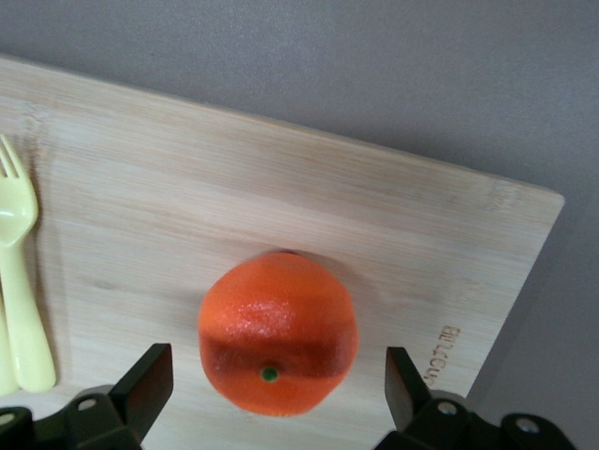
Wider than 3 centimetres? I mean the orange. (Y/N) Y
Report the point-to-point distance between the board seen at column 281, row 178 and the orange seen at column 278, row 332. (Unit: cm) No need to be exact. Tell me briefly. Around 7 centimetres.
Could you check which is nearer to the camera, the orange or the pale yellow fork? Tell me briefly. It's the orange.
